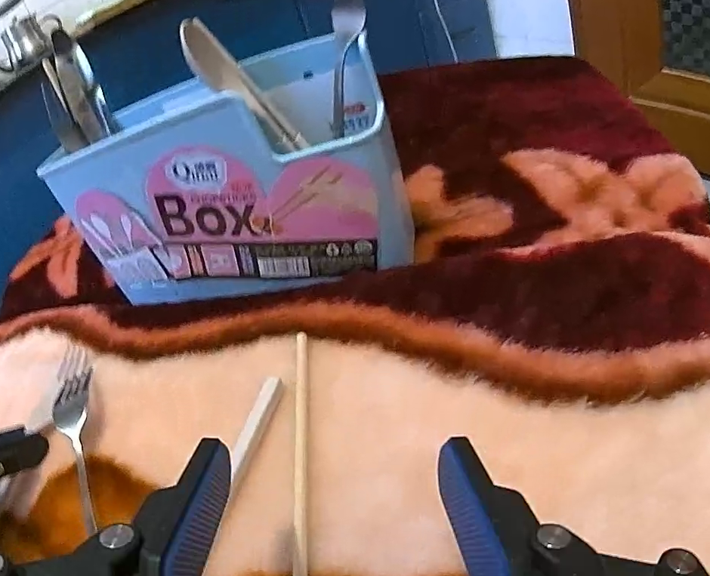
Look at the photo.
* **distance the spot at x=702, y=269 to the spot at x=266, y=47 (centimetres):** 90.7
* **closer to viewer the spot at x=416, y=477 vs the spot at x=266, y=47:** spot at x=416, y=477
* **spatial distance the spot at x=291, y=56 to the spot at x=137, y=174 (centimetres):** 9.8
